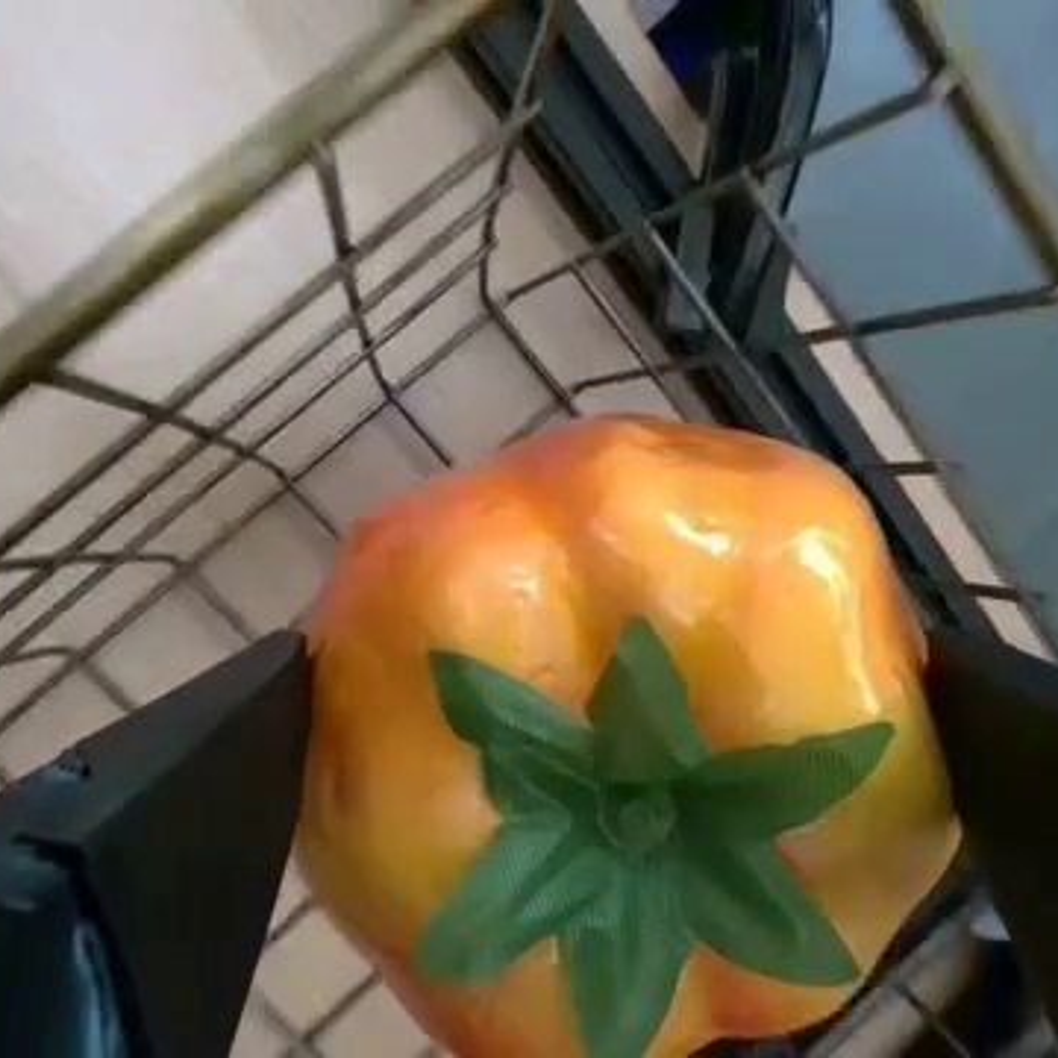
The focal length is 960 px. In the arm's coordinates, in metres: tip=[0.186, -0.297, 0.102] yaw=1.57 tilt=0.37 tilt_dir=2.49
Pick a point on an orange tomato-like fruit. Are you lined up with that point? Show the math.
Orange tomato-like fruit: pixel (618, 747)
Spot straight below the gripper: (617, 694)
Gap right in the picture ≈ -0.004 m
Gap up in the picture ≈ -0.002 m
Picture right, in the arm's axes = (cos(yaw), sin(yaw)) = (cos(1.57), sin(1.57)) = (0.001, 1.000)
Picture up, in the arm's axes = (-sin(yaw), cos(yaw)) = (-1.000, 0.001)
Move = gap right × picture right + gap up × picture up = -0.004 × (0.001, 1.000) + (-0.002) × (-1.000, 0.001) = (0.002, -0.004) m
New position = tip + move = (0.186, -0.297) + (0.002, -0.004) = (0.188, -0.301) m
Distance to move = √(0.002² + (-0.004)²) = 0.004 m
Lined up (within 0.02 m)? 0.004 < 0.02, so yes
